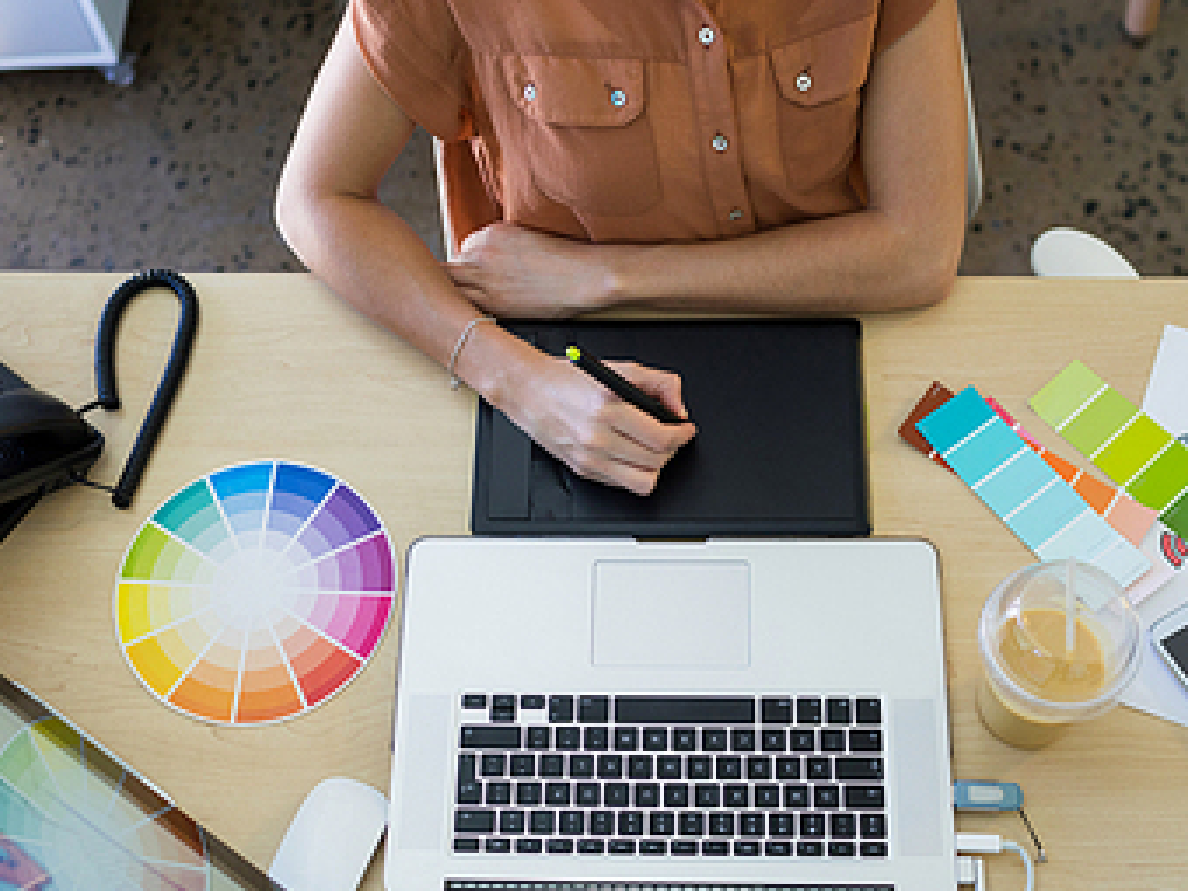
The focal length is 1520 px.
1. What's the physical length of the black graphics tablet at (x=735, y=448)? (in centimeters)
27.0 cm, roughly.
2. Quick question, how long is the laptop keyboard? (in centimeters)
Around 25.7 cm long.
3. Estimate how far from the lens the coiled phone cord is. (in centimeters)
The depth is 109.3 cm.
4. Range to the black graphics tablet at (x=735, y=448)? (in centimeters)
Somewhere near 103.3 cm.
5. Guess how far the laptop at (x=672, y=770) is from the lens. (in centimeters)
92.8 cm.
